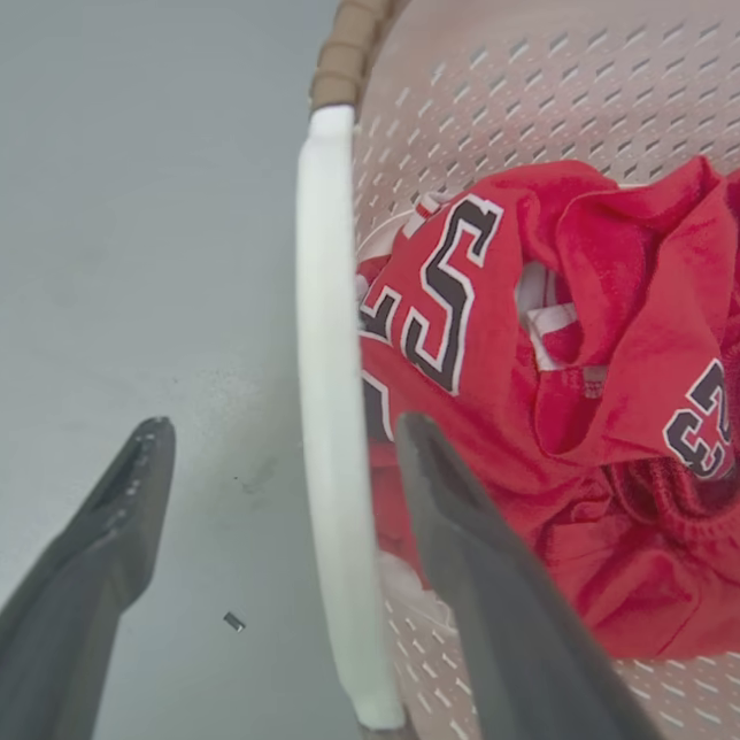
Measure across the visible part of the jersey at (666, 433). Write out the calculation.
True size ≈ 17.9 cm
Opposite edges: (659, 182), (674, 656)
Apparent size = sqrt((674 - 659)^2 + (656 - 182)^2) = 474 px
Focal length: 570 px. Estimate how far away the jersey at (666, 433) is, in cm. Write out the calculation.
Depth = focal length * true size / apparent size = 570 * 17.9 / 474 = 21.5 cm
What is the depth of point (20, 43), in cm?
30.3
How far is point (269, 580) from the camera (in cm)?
27.3
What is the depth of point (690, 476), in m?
0.208
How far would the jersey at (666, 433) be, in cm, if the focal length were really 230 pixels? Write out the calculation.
Depth = focal length * true size / apparent size = 230 * 17.9 / 474 = 8.7 cm
